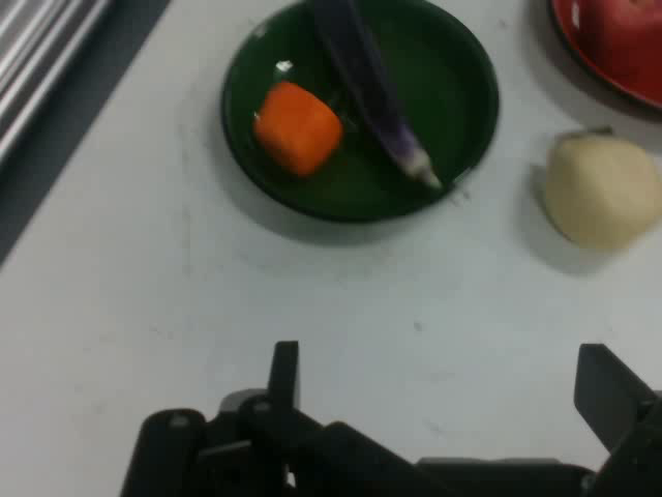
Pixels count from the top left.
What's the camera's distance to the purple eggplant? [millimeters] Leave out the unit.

504

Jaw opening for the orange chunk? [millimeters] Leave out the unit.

65

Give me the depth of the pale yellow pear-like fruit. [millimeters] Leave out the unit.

427

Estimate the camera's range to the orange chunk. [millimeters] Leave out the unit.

469

